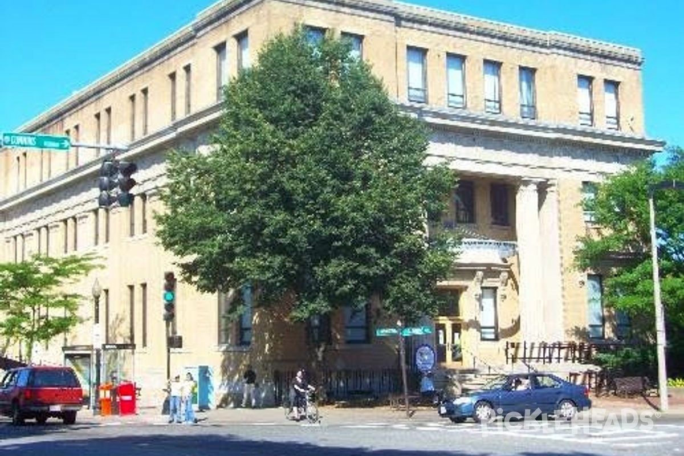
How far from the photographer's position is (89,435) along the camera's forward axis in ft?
81.8

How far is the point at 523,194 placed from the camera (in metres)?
45.0

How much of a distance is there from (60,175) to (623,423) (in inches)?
1514

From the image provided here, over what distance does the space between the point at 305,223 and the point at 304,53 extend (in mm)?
6823

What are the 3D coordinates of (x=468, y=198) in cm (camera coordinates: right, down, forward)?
(590, -139, 4603)

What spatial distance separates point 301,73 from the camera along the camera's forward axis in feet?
110

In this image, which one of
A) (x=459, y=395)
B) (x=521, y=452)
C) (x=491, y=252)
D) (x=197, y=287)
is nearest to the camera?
(x=521, y=452)

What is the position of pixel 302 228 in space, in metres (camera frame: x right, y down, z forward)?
(-1.21, 0.01, 30.75)

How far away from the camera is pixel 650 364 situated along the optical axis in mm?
42312

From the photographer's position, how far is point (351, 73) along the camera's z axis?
34.1 metres

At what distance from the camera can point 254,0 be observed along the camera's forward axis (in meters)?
39.9

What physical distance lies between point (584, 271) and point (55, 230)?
31676mm

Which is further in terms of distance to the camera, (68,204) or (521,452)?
(68,204)

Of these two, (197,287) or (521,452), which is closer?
(521,452)

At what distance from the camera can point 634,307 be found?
131 feet

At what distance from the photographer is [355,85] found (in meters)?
33.8

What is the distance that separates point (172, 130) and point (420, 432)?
78.9ft

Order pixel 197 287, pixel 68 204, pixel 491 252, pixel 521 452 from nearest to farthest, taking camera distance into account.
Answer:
pixel 521 452
pixel 197 287
pixel 491 252
pixel 68 204

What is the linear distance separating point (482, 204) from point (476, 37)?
7655 millimetres

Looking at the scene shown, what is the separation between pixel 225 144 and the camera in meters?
33.6

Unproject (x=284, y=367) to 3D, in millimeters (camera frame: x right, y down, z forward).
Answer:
(-2217, 5362, 37938)

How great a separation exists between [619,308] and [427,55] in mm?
13581

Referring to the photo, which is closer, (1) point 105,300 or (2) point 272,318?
(2) point 272,318
